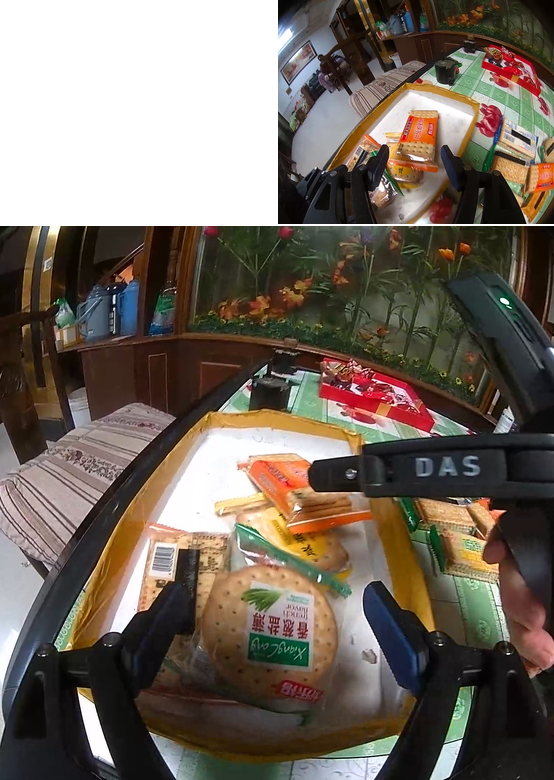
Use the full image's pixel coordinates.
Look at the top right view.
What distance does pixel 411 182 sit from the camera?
0.14 metres

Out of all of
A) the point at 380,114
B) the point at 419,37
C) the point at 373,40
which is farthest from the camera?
the point at 373,40

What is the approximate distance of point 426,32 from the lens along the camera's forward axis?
1002 mm

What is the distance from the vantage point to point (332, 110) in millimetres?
1831

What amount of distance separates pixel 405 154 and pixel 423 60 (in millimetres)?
1460

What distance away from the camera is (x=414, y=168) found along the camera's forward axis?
5.30 inches

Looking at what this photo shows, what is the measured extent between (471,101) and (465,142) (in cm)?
8.1

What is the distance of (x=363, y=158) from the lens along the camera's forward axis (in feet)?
0.58

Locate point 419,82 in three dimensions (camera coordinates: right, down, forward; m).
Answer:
(0.015, -0.105, 0.295)

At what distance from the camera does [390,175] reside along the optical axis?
0.15m

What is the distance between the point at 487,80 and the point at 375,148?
0.35 metres

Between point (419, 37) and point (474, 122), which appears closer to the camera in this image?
point (474, 122)

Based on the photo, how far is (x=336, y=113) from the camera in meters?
1.74

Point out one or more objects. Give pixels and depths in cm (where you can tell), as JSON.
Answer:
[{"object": "tray", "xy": [442, 89], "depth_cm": 20.1}, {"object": "red gift box", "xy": [510, 68]}, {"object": "dark pot", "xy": [445, 72], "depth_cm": 24.7}, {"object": "orange square-cracker pack", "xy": [417, 143], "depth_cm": 15.2}]

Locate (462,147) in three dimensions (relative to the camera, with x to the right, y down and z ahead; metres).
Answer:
(0.067, 0.040, 0.133)

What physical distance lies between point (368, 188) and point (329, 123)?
2.29 m

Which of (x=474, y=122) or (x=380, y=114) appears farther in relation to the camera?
(x=380, y=114)

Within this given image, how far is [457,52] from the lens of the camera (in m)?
0.40
